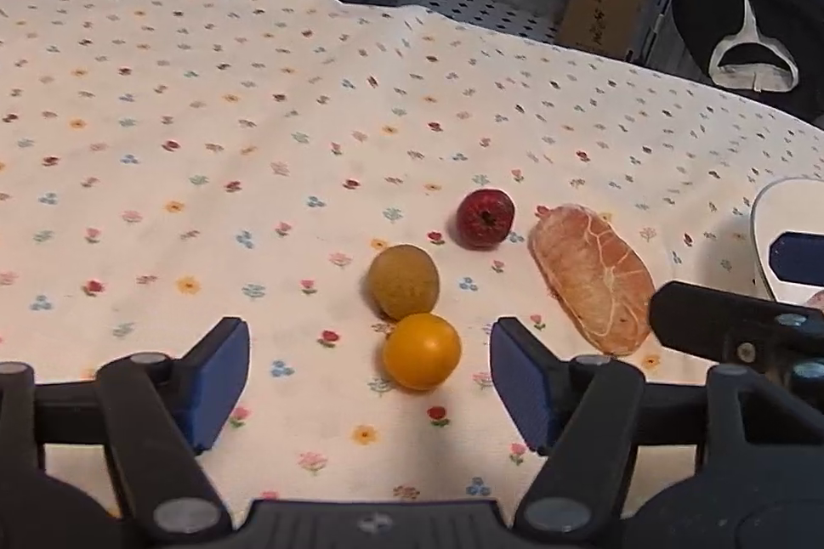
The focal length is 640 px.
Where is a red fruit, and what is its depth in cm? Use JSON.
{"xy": [485, 212], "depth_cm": 25.6}
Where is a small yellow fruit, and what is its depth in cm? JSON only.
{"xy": [423, 342], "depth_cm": 19.3}
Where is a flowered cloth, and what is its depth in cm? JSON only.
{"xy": [88, 170], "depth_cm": 25.3}
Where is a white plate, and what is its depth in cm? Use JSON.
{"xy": [802, 205], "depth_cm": 28.4}
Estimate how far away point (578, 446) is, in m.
0.073
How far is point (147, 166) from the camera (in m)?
0.262
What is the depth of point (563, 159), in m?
0.331
